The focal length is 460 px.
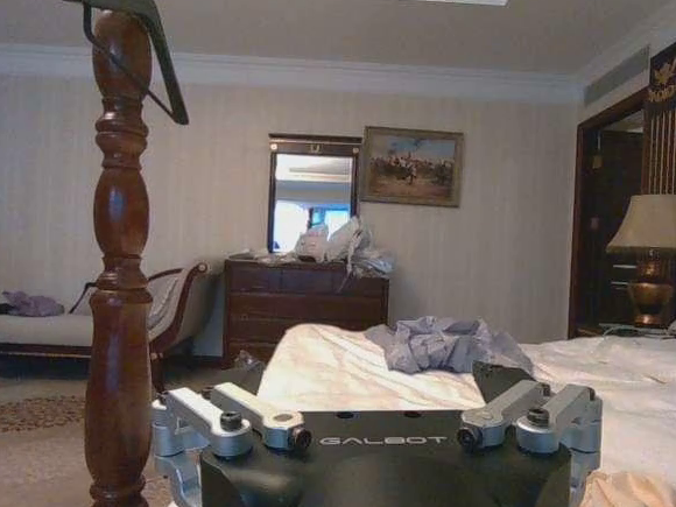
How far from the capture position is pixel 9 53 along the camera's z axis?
147.12 inches

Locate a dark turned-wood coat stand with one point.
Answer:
(119, 273)

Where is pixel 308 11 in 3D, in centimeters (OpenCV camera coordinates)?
(-19.3, -156.9, 299.7)

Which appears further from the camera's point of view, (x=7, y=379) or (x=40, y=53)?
(x=40, y=53)

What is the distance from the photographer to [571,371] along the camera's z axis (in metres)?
1.285

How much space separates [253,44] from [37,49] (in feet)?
5.805

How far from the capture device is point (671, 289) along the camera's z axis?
7.927ft

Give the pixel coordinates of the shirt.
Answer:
(636, 506)

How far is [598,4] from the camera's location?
278.4 cm

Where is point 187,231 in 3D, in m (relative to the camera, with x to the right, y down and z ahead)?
(-1.224, -0.179, 3.733)

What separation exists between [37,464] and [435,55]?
3546 millimetres

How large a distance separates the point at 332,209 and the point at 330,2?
57.90 inches

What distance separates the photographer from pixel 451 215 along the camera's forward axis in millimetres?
3785

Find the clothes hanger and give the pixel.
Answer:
(164, 56)

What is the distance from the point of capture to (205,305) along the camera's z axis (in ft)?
11.206

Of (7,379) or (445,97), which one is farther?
(445,97)

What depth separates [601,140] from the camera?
12.047ft

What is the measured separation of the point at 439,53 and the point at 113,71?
3.278 m

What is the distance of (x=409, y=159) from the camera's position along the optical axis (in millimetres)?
3781
